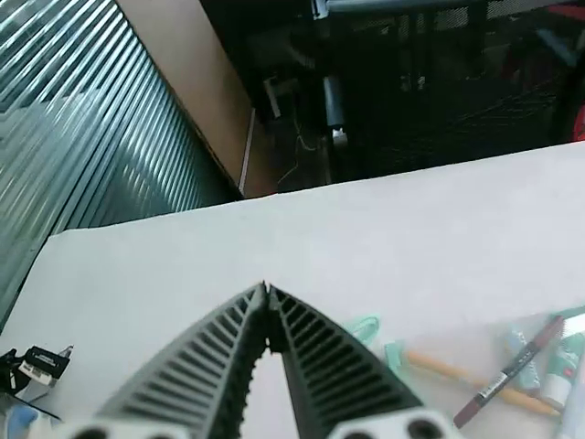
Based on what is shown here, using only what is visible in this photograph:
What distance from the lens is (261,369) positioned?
44.8 centimetres

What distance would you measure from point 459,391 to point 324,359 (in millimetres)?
329

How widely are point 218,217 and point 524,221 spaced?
0.403 metres

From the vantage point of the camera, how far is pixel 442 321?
1.365ft

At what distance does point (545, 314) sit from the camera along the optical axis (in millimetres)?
390

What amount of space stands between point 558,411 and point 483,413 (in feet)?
0.190

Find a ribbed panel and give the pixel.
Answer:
(81, 118)

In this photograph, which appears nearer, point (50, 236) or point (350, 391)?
point (350, 391)

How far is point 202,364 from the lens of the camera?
96 millimetres

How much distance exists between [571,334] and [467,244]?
0.131 metres

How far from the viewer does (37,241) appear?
71.1cm

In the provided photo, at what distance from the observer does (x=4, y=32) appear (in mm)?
710

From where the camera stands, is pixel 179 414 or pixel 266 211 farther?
pixel 266 211

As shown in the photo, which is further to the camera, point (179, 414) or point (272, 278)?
point (272, 278)

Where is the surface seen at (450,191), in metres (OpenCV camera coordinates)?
(0.197, -0.042, 0.516)

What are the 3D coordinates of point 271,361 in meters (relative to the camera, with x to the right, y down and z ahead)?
(-0.023, 0.148, 0.450)

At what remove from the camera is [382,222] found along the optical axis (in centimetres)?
51.9

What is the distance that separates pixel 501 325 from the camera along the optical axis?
1.300 ft
